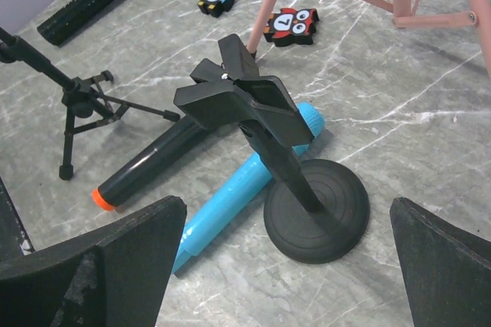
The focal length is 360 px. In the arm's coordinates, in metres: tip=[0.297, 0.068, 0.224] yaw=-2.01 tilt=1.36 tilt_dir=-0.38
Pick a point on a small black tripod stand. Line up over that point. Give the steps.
Small black tripod stand: at (85, 100)
Where the gripper would land: (354, 285)
Offset right in the picture ≈ -0.308 m
Offset up in the picture ≈ 0.221 m
Picture right, in the arm's axes = (cos(yaw), sin(yaw)) = (cos(-2.01), sin(-2.01)) = (-0.425, -0.905)
Picture up, in the arm's axes = (-sin(yaw), cos(yaw)) = (0.905, -0.425)
Move = offset right × picture right + offset up × picture up = -0.308 × (-0.425, -0.905) + 0.221 × (0.905, -0.425) = (0.331, 0.185) m
Target = tip + move = (0.297, 0.068) + (0.331, 0.185) = (0.628, 0.253) m
Distance to move = √(0.331² + 0.185²) = 0.379 m
Lined up before moving (within 0.02 m)? 0.379 ≥ 0.02, so no
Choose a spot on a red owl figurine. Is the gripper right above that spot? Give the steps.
Red owl figurine: at (290, 28)
Where the gripper would land: (354, 285)
Offset right in the picture ≈ -0.057 m
Offset up in the picture ≈ 0.327 m
Picture right, in the arm's axes = (cos(yaw), sin(yaw)) = (cos(-2.01), sin(-2.01)) = (-0.425, -0.905)
Picture up, in the arm's axes = (-sin(yaw), cos(yaw)) = (0.905, -0.425)
Move = offset right × picture right + offset up × picture up = -0.057 × (-0.425, -0.905) + 0.327 × (0.905, -0.425) = (0.320, -0.087) m
Target = tip + move = (0.297, 0.068) + (0.320, -0.087) = (0.617, -0.019) m
Distance to move = √(0.320² + (-0.087)²) = 0.332 m
Lined up (within 0.02 m)? 0.332 ≥ 0.02, so no
